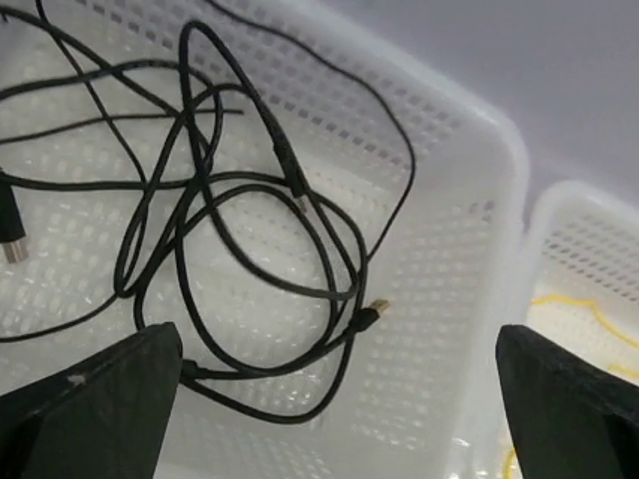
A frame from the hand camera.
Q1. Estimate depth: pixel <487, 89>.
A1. Around 350 millimetres.

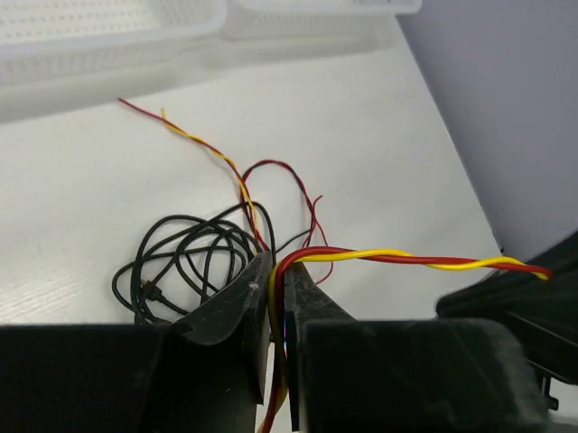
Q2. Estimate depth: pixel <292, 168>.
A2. Around 498 millimetres.

